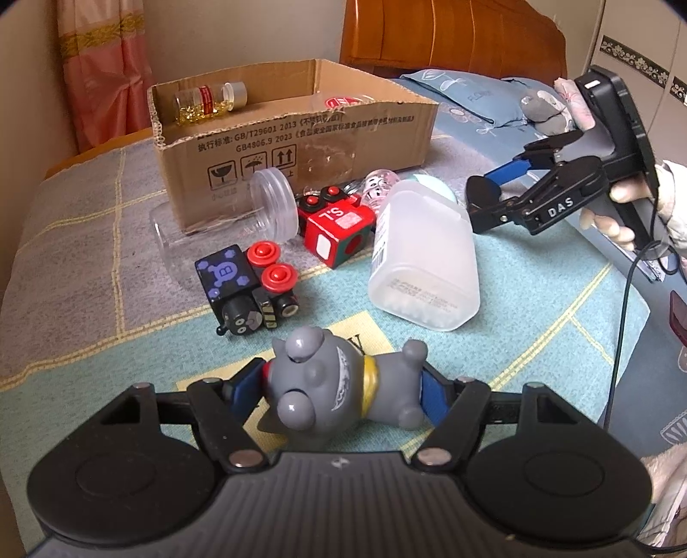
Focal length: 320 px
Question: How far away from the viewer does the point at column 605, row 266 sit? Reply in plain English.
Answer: Roughly 25.7 cm.

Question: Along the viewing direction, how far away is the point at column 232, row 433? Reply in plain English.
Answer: Around 6.8 cm.

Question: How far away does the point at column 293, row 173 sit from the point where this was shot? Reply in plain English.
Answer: Maybe 23.5 cm.

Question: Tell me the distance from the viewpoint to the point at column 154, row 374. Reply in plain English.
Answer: The camera is 15.2 cm from the point at column 154, row 374.

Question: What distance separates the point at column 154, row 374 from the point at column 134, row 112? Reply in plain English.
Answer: The distance is about 75.1 cm.

